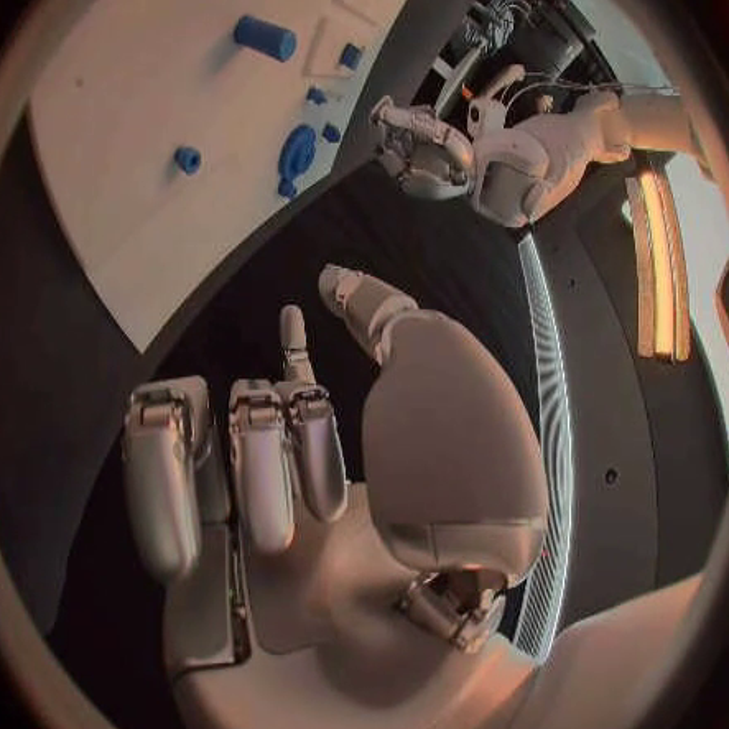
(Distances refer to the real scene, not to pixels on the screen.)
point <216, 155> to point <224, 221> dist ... 72mm.
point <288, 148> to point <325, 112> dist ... 79mm.
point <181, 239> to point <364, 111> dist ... 368mm.
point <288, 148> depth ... 189mm.
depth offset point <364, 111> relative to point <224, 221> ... 124mm.
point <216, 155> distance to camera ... 113mm.
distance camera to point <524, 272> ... 1935mm.
